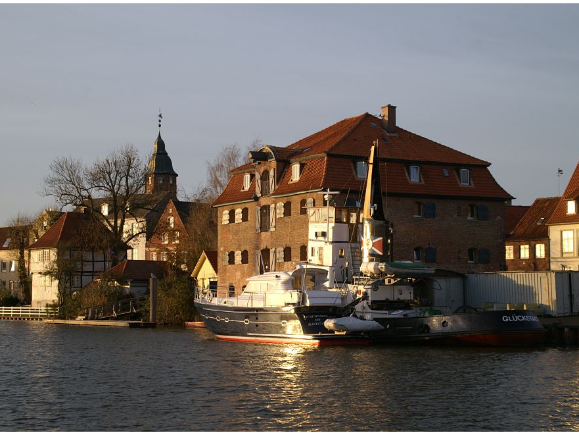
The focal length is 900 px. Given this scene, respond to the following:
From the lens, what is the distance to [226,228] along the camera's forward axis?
217 feet

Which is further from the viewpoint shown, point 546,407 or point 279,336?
point 279,336

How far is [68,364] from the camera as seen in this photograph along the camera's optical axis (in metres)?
37.2

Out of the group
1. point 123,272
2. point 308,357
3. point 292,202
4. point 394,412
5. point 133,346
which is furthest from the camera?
point 123,272

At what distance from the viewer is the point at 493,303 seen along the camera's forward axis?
4794cm

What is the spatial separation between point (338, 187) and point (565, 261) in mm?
19304

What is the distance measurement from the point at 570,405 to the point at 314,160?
116ft

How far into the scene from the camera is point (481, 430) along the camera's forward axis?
21270mm

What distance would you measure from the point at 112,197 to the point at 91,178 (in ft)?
8.20

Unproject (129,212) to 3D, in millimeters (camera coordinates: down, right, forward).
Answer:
(-399, -13849, 77622)

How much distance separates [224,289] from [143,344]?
2018 centimetres

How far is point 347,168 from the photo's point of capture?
5734cm

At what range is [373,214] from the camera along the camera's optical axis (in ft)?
156

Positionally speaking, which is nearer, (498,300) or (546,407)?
(546,407)

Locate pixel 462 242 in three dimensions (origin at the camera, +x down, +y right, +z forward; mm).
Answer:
(1653, 11436, 59545)

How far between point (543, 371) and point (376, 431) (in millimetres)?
11951

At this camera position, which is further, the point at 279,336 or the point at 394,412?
the point at 279,336

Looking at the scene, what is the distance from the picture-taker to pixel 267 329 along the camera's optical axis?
44.2 metres

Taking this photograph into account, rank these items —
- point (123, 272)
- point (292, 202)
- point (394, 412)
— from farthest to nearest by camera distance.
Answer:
point (123, 272)
point (292, 202)
point (394, 412)

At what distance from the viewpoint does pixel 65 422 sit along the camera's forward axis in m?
23.0

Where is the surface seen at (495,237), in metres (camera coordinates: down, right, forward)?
(1.38, 13.91, 60.89)

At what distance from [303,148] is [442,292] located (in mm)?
15986

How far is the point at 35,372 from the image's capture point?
34.6 m
